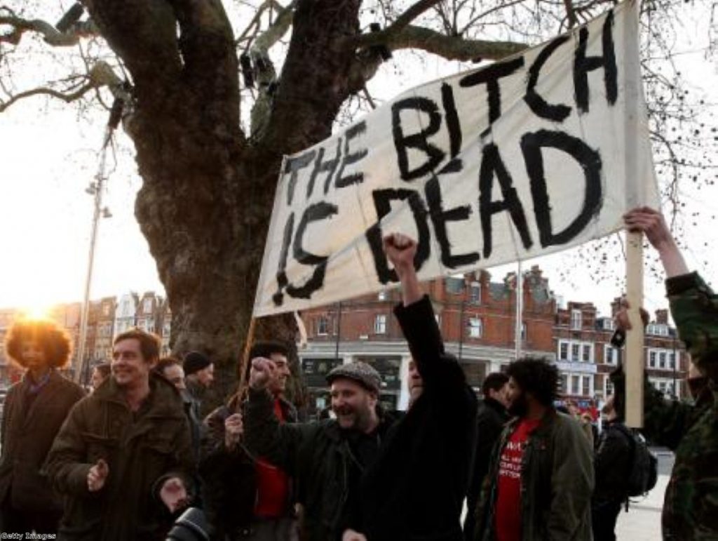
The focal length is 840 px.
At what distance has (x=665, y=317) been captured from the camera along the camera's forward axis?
70688 mm

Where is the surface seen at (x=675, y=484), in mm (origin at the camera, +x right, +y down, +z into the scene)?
(1086, 734, 2867)

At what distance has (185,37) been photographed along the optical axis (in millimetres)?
8039

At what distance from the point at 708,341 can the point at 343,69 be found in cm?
627

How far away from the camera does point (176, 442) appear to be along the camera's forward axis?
412 centimetres

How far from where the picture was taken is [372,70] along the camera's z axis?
8.76 m

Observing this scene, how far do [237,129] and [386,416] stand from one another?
4860mm

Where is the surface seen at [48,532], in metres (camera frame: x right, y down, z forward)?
(-1.89, 1.60, 5.10)

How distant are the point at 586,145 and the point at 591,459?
1817 mm

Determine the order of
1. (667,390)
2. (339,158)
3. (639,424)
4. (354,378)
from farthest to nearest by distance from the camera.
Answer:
(667,390) → (339,158) → (354,378) → (639,424)

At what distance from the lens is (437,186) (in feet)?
13.5

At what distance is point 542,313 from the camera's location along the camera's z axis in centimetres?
6956

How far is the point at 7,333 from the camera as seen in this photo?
5.42 meters

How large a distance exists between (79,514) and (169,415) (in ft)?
1.99

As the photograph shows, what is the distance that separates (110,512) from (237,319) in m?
3.70

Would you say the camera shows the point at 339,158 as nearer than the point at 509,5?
Yes

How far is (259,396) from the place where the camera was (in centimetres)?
371

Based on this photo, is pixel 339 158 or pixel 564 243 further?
pixel 339 158

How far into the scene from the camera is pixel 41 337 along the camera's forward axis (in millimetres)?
5312

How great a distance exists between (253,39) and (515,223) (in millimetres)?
10760

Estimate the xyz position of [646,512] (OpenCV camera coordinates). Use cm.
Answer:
(499, 419, 1448)

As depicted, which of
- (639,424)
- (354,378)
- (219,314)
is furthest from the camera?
(219,314)

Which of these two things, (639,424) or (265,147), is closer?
(639,424)
